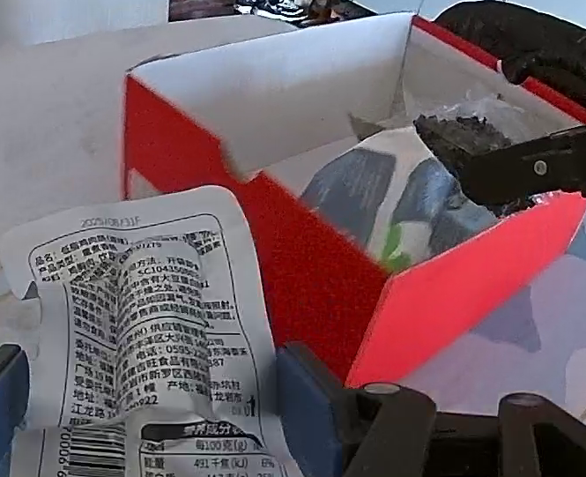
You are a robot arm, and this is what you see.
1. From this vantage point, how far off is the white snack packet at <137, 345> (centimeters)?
Close to 13.6 cm.
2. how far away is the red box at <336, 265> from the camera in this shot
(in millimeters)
Close to 288 mm.
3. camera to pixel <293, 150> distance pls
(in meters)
Somewhere near 0.522 m.
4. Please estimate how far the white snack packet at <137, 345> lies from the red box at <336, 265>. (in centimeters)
Roughly 16.1 cm in a straight line.
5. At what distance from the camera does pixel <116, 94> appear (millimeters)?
About 562 mm.
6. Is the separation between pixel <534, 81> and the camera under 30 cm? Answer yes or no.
no
